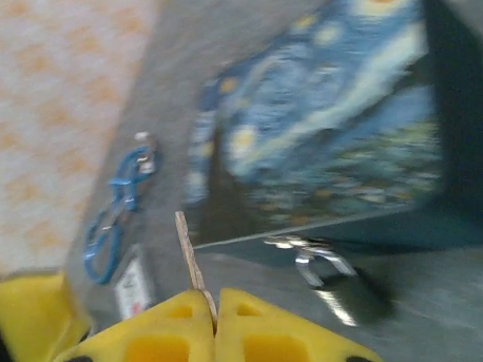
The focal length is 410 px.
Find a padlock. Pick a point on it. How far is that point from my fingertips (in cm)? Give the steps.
Where the fingertips would meet: at (218, 311), depth ≈ 9.3 cm
Padlock: at (347, 291), depth ≈ 21.8 cm
Forward = object depth - fingertip depth = 21.8 - 9.3 = 12.5 cm
Right of the fingertips ≈ 6.9 cm
Down from the fingertips ≈ 3.7 cm
Straight-line distance = sqrt(forward^2 + right^2 + down^2) = sqrt(12.5^2 + 6.9^2 + 3.7^2) = 14.7 cm
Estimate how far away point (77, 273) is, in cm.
61.5
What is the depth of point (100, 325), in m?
0.492
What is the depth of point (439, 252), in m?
0.209
